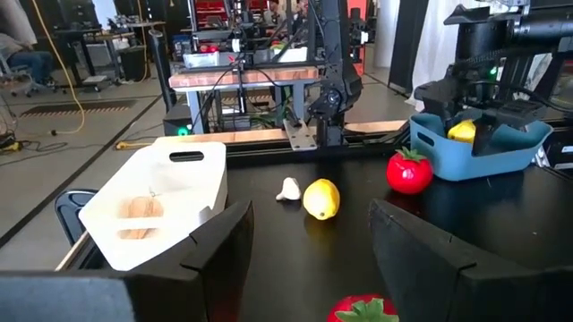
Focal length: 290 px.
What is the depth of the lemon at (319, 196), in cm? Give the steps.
Actual size ≈ 5.3 cm
Edges: (309, 186), (336, 213)
Size in pixels = √((336 − 309)² + (213 − 186)²) = 38 px
Depth = focal length × actual size / size in pixels = 290 × 5.3 / 38 = 40.4 cm
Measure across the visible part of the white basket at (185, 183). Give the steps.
Actual size ≈ 21.0 cm
Edges: (94, 239), (225, 152)
Size in pixels = √((225 − 94)² + (239 − 152)²) = 157 px
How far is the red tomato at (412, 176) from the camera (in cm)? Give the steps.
Actual size ≈ 6.7 cm
Edges: (392, 156), (424, 188)
Size in pixels = √((424 − 392)² + (188 − 156)²) = 45 px
Depth = focal length × actual size / size in pixels = 290 × 6.7 / 45 = 43.2 cm
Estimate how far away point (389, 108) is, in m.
3.613
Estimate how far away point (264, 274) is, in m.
0.333
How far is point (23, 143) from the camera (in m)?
3.061
